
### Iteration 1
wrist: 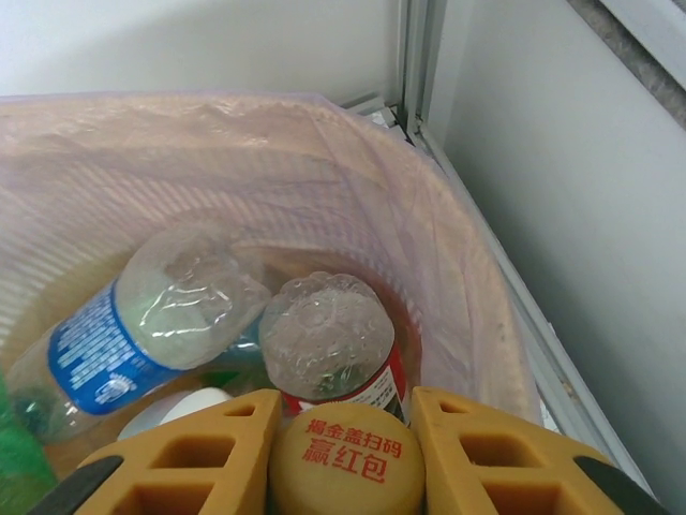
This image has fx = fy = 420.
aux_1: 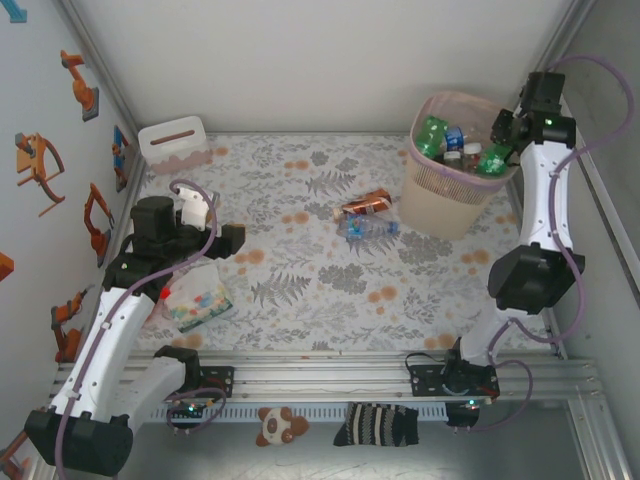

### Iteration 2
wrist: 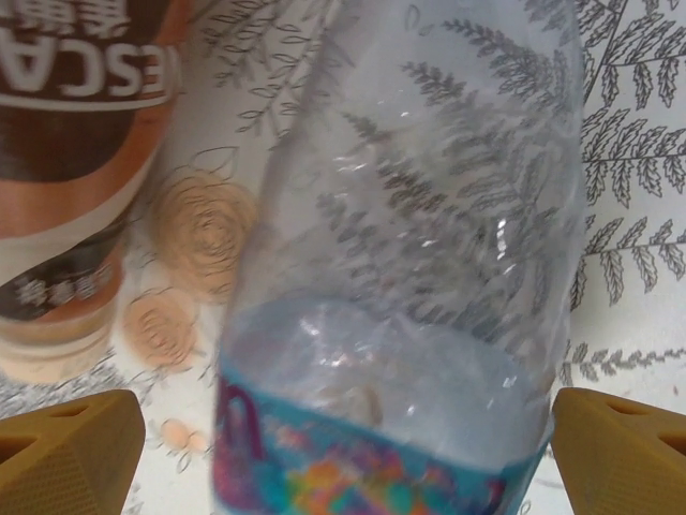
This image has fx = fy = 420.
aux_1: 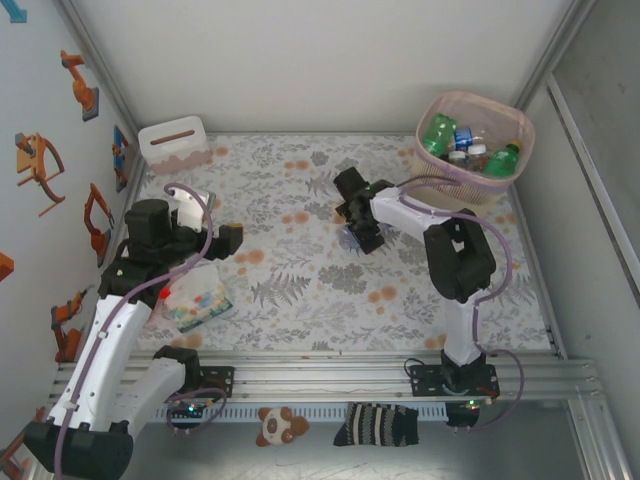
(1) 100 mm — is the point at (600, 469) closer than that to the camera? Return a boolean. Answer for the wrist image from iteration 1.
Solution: True
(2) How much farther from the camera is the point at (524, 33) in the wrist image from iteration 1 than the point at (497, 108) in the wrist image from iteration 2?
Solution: 290 mm.
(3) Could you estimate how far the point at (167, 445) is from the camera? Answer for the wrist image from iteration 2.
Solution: 159 mm.
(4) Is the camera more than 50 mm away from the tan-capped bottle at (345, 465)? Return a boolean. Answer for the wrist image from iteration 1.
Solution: True
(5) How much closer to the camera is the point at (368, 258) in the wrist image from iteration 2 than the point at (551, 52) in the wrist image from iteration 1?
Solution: 249 mm.
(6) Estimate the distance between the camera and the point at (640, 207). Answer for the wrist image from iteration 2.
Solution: 96 mm.
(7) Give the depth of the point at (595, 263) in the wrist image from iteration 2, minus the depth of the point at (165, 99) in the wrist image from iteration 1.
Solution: -42 mm.
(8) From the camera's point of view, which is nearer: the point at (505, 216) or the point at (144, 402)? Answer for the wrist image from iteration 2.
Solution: The point at (505, 216).
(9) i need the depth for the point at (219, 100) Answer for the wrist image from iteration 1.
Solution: 141 mm.
